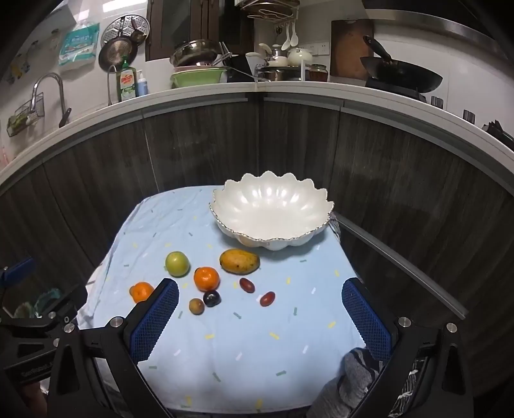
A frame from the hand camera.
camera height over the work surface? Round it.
approximately 30 cm
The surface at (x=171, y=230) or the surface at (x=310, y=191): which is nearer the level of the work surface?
the surface at (x=171, y=230)
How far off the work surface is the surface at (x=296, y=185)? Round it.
approximately 5 cm
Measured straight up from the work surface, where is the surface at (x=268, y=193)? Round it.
approximately 2 cm
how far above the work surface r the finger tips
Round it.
approximately 19 cm
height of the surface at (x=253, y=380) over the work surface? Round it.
approximately 0 cm
